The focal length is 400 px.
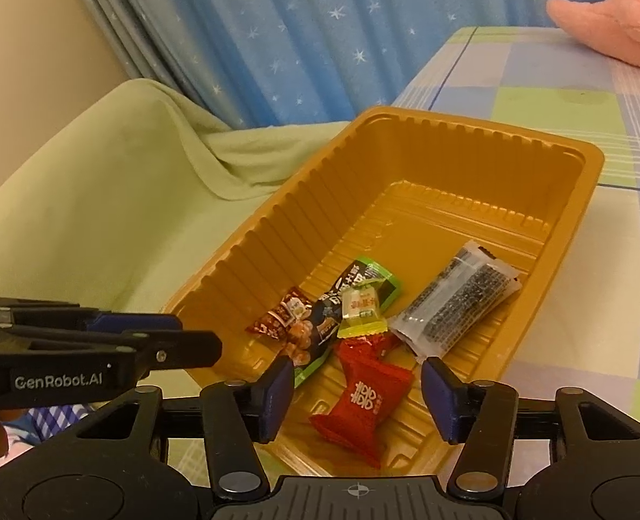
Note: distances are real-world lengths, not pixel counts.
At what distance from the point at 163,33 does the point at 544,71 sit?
1.012 m

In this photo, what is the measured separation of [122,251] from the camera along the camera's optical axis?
3.246 ft

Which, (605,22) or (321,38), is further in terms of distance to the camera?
(321,38)

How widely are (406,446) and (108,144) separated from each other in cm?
102.5

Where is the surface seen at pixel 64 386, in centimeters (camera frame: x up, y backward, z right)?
(-4.2, -11.4, -8.9)

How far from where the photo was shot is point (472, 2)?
0.607m

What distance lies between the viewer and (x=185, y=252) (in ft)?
3.461

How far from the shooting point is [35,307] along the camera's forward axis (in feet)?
0.581

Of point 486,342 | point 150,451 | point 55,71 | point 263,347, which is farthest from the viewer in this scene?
point 55,71

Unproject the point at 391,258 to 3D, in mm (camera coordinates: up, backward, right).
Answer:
(1, -314, 56)

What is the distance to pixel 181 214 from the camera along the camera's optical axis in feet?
3.686

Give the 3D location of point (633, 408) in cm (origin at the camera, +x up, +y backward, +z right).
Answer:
(-8.4, -16.6, 17.5)

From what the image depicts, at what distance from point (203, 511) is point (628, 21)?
1.815ft

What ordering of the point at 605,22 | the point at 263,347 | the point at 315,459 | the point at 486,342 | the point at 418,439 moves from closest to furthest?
the point at 315,459
the point at 418,439
the point at 486,342
the point at 263,347
the point at 605,22

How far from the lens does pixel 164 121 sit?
1036 millimetres

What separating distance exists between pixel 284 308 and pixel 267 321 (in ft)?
0.053

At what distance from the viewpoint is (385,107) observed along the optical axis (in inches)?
13.57

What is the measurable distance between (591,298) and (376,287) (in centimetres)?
14.7

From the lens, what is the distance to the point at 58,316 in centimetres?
18.4

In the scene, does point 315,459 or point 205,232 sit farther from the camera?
point 205,232

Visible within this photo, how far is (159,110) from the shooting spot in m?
1.021

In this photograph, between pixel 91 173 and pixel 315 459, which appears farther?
pixel 91 173

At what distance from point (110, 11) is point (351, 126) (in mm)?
1108
